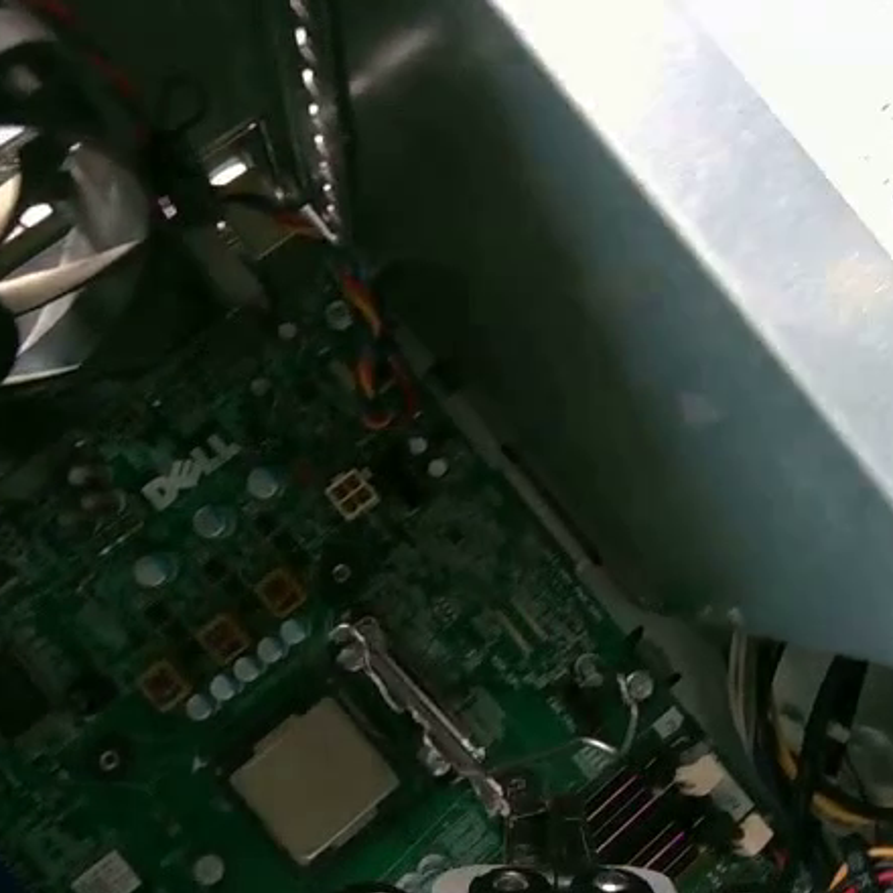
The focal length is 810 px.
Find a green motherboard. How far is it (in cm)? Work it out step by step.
Location: (116, 680)
Endpoints: (11, 870), (506, 482)
Apparent size = √((506 − 11)² + (870 − 482)²) = 629 px
Actual size ≈ 16.1 cm
Distance = focal length × actual size / apparent size = 810 × 16.1 / 629 = 20.7 cm
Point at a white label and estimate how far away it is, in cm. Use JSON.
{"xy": [110, 881], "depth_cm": 20.3}
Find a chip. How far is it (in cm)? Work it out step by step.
Location: (313, 780)
Endpoints: (273, 730), (357, 832)
Apparent size = √((357 − 273)² + (832 − 730)²) = 132 px
Actual size ≈ 3.4 cm
Distance = focal length × actual size / apparent size = 810 × 3.4 / 132 = 20.9 cm
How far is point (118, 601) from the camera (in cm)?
20.9
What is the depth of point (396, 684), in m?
0.215
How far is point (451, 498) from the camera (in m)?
0.223
